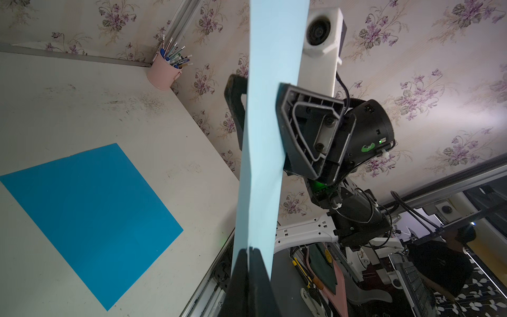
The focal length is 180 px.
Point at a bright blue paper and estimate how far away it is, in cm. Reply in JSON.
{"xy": [87, 197], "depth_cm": 39.2}
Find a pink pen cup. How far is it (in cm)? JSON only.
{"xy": [162, 75], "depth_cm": 70.9}
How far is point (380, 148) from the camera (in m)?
0.215
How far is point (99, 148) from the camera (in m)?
0.459
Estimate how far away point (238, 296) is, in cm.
6.4
